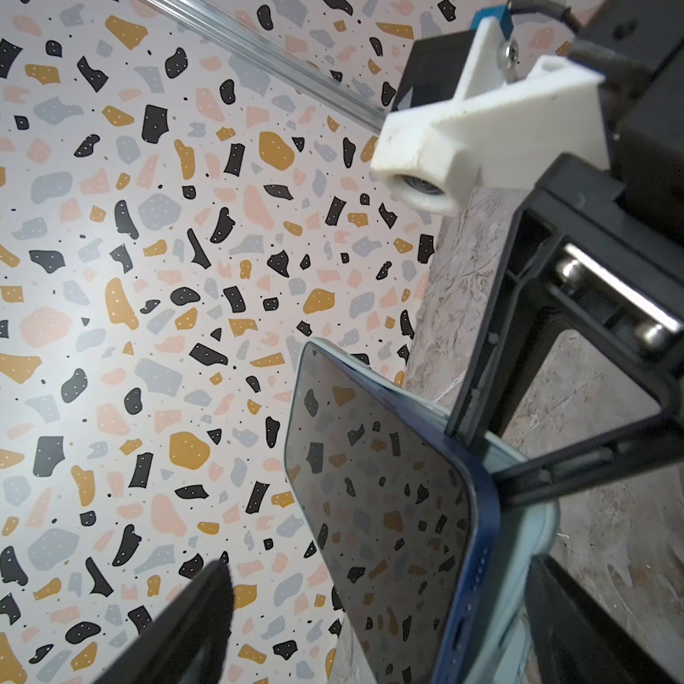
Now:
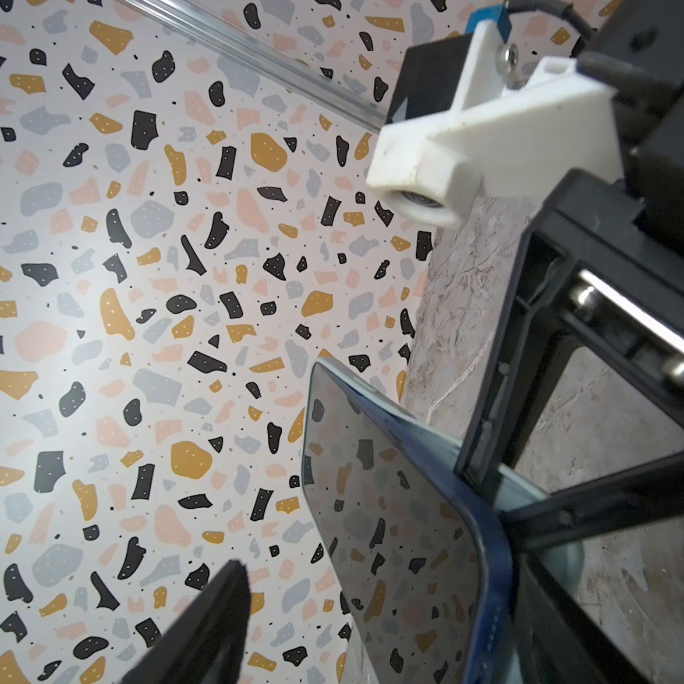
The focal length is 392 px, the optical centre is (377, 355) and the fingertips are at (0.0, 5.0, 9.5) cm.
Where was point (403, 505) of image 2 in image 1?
[393, 475]
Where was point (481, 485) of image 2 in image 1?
[469, 447]
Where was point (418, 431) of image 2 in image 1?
[411, 402]
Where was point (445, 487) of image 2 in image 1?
[435, 442]
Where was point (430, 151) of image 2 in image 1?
[432, 137]
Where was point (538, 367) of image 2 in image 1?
[525, 340]
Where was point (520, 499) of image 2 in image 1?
[505, 464]
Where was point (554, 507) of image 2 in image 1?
[535, 466]
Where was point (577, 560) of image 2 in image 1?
[557, 519]
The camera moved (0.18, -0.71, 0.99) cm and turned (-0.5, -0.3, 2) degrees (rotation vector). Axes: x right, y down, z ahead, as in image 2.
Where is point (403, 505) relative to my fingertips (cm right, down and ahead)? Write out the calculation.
Same point in image 1: (393, 475)
Lens distortion: small
Without the rotation = (393, 475) rotated by (0.5, 0.3, -2) degrees = (399, 471)
Disparity in y = 471 − 505 = -34 px
Pixels from centre = 471 − 355 = 116 px
Depth = (focal length × move down − pixels from centre × move ahead) ÷ disparity = (392 × (-0.71) − 116 × 0.99) ÷ (-34) = (-278.32 − 114.84) ÷ (-34) = -393.16 ÷ (-34) = 11.6 cm
Right of the camera ≈ 0.8 cm
Down from the camera ≈ 4.1 cm
Offset = (right, down, depth) − fingertips = (0.8, 4.1, 11.6) − (0.0, 5.0, 9.5) = (0.8, -0.9, 2.1) cm
Would closing now pinch that exact spot? no
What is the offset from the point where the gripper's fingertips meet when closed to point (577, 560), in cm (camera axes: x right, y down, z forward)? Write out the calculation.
Same point in image 1: (557, 519)
Lens distortion: small
Without the rotation = (557, 519) rotated by (0.5, 0.3, -2) degrees = (564, 509)
Disparity in y = 509 − 560 = -51 px
Pixels from centre = 509 − 355 = 154 px
Depth = (focal length × move down − pixels from centre × move ahead) ÷ disparity = (392 × (-0.71) − 154 × 0.99) ÷ (-51) = (-278.32 − 152.46) ÷ (-51) = -430.78 ÷ (-51) = 8.4 cm
Right of the camera ≈ 4.3 cm
Down from the camera ≈ 4.1 cm
Offset = (right, down, depth) − fingertips = (4.3, 4.1, 8.4) − (0.0, 5.0, 9.5) = (4.3, -0.9, -1.1) cm
Would closing now pinch that exact spot? maybe
